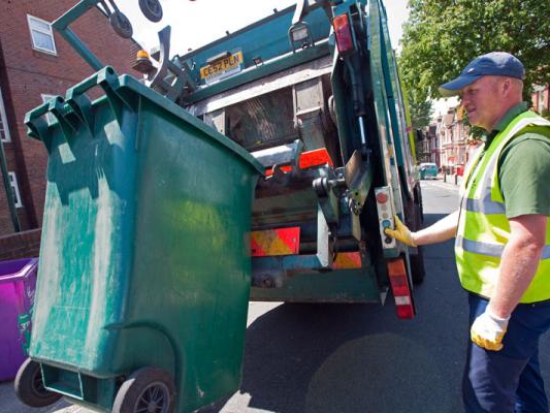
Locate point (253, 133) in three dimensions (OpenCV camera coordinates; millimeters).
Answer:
(-205, -689, 3326)

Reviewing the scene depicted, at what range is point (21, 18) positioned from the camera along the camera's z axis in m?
11.4

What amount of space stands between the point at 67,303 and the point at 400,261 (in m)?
1.95

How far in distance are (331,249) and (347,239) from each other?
28 centimetres

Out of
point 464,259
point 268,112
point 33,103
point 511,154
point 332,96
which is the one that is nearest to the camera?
point 511,154

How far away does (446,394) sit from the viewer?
229 cm

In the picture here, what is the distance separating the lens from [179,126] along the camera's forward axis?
5.40ft

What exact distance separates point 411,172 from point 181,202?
3366mm

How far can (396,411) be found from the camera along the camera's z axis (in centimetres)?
220

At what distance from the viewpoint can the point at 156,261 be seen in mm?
1482

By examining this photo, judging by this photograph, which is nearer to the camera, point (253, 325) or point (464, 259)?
point (464, 259)

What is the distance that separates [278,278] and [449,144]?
173ft

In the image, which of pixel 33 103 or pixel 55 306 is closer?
pixel 55 306

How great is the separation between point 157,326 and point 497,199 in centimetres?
151

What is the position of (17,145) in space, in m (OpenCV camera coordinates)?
(-8.14, -1.94, 11.07)

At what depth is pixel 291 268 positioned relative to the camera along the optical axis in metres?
2.08

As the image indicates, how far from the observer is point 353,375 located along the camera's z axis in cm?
262

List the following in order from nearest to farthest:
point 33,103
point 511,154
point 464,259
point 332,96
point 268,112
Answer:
point 511,154
point 464,259
point 332,96
point 268,112
point 33,103

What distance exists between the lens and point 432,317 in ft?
11.3

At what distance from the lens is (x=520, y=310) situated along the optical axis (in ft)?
4.86

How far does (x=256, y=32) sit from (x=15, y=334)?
3.69 meters

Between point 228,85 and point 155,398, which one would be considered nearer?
point 155,398

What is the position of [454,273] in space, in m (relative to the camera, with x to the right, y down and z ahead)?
(2.45, 0.91, 4.80)
